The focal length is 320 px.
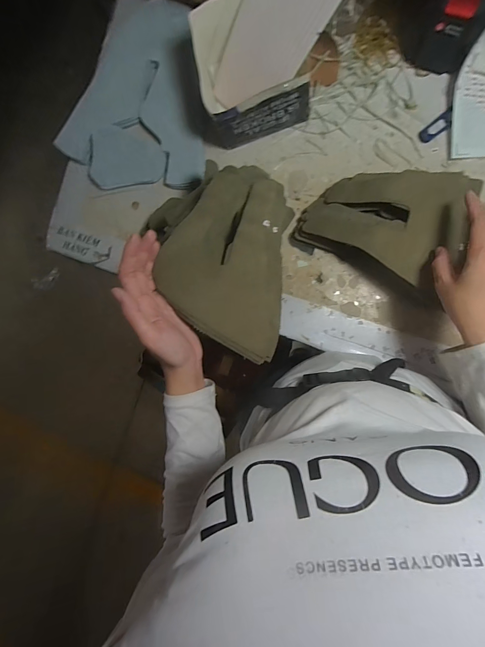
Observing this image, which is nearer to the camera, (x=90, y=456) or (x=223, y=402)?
(x=223, y=402)

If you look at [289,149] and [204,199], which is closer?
[204,199]

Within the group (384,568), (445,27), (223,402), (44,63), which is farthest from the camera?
(44,63)

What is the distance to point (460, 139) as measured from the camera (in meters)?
0.42

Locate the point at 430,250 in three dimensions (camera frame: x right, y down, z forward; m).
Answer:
(0.226, -0.088, 0.380)

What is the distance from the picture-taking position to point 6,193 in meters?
1.70

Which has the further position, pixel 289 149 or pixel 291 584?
pixel 289 149

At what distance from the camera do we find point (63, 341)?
1834 millimetres

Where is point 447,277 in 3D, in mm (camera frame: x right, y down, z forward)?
(215, -49, 332)

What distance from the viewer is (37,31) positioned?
164.5 centimetres

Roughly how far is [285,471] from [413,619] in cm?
8.7

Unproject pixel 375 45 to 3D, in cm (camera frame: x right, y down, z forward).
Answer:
(18.7, -39.2, 44.5)

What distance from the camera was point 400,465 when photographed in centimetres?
18.0

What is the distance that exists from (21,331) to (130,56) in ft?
5.25

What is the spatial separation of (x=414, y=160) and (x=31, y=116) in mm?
2170

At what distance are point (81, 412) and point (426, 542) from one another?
211.9 centimetres

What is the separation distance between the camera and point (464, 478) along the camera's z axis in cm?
16.4

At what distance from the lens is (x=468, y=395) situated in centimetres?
33.7

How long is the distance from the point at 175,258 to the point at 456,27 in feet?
1.41

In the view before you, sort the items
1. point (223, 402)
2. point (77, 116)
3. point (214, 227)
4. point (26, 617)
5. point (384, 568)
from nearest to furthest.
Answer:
point (384, 568)
point (214, 227)
point (77, 116)
point (223, 402)
point (26, 617)

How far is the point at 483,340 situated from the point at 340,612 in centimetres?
27.1

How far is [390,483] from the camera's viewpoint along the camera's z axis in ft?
0.57

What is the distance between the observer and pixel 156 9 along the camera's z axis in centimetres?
49.8
